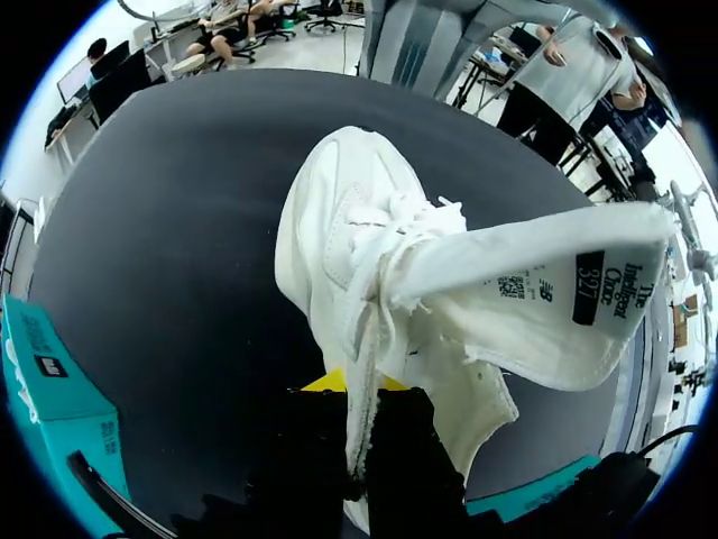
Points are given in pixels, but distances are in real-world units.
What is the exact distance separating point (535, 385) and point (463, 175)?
1.012ft

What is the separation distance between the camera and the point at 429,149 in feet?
0.992

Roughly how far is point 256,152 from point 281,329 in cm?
22.8

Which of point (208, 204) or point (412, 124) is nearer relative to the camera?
point (208, 204)

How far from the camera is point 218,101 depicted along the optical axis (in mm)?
296

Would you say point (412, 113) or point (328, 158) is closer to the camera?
point (328, 158)

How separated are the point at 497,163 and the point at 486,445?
0.424m

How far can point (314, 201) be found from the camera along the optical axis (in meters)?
0.118

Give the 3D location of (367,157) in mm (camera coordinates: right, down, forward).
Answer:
(6, -68, 126)

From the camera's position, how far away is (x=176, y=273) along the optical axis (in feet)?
0.666

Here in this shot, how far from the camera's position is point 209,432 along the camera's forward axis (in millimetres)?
160

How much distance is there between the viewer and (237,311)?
0.203 meters

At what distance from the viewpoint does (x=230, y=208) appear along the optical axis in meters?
0.233

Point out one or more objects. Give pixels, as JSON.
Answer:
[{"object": "shoe", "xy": [370, 258]}]

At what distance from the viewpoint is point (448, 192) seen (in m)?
0.280

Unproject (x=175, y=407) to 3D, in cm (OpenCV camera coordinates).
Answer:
(-18.5, 13.5, 16.0)

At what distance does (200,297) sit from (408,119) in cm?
38.8

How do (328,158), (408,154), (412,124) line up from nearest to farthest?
(328,158) < (408,154) < (412,124)
